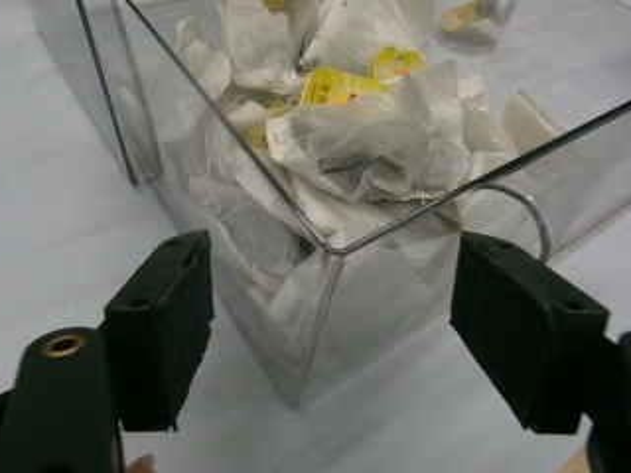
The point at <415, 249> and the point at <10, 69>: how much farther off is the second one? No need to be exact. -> Around 16 centimeters deeper.
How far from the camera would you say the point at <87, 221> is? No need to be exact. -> Around 19 centimeters.
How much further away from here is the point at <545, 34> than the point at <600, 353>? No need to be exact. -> 10 centimeters behind.
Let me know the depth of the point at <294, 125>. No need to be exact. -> 14 centimeters from the camera.
